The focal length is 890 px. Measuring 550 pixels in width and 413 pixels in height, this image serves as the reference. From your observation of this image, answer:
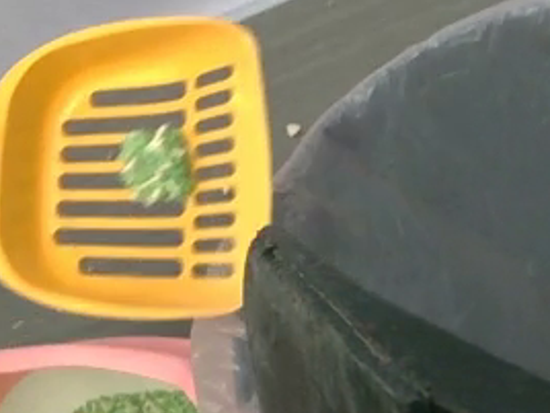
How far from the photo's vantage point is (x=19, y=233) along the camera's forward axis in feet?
1.046

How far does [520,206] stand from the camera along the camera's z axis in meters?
0.387

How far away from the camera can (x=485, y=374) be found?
9.2 centimetres

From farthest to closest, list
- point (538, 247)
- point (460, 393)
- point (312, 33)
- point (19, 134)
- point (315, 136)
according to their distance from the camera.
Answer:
point (312, 33) > point (538, 247) > point (315, 136) > point (19, 134) > point (460, 393)

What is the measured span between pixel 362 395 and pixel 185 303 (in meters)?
0.211

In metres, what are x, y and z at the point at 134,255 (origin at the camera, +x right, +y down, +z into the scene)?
(-0.050, 0.017, 0.313)

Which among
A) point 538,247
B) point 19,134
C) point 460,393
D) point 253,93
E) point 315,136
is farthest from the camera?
point 538,247

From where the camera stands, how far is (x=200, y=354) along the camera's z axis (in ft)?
1.070

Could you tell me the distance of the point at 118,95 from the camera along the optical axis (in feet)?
1.070

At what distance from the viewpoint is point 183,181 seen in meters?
0.310

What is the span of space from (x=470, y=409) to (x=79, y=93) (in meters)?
0.274

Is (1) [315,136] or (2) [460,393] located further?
(1) [315,136]

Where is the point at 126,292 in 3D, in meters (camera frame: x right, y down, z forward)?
(-0.052, 0.030, 0.309)

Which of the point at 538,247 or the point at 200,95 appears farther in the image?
the point at 538,247

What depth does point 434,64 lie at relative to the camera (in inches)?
13.68

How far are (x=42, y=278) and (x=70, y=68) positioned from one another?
0.262 feet

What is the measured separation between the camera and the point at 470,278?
386mm

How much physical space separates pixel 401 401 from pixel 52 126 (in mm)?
272

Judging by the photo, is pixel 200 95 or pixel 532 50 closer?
pixel 200 95

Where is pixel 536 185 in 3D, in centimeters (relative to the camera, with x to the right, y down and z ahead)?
(10.1, -0.9, 38.4)

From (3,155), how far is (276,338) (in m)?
0.220

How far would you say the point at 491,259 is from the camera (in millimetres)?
390
